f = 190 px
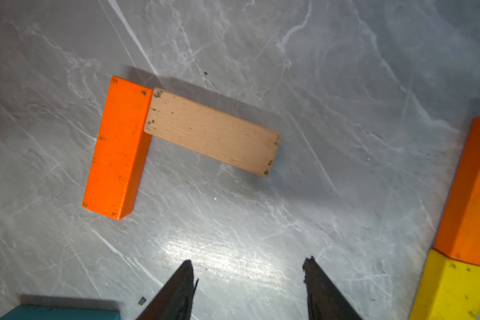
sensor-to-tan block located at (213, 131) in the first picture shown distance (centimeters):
12.4
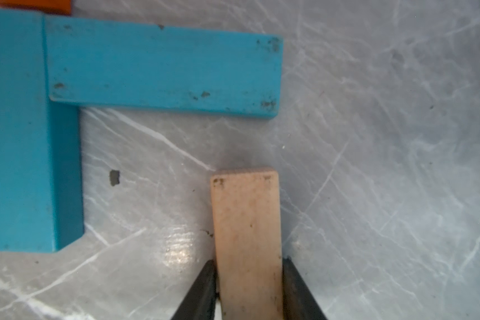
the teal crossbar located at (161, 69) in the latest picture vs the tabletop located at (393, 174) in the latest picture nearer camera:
teal crossbar
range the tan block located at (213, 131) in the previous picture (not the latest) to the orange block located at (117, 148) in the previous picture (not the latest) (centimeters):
6.7
